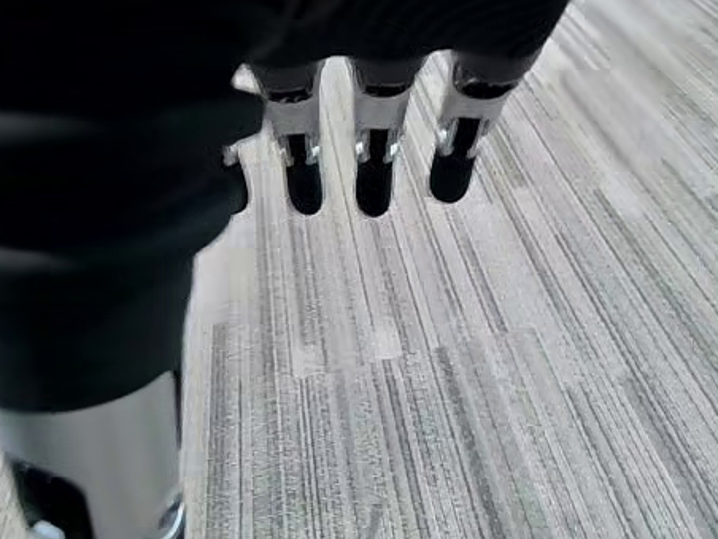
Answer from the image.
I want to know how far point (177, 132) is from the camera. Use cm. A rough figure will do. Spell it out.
five centimetres
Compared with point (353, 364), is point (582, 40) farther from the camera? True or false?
true
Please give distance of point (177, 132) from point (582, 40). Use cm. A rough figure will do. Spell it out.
one hundred six centimetres
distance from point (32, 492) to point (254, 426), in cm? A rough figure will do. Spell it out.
fifty-six centimetres
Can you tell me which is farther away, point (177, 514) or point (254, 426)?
point (254, 426)
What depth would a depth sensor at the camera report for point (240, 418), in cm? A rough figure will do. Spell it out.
sixty centimetres
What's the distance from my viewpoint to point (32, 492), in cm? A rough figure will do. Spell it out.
six centimetres
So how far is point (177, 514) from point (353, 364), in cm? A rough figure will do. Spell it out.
fifty-six centimetres
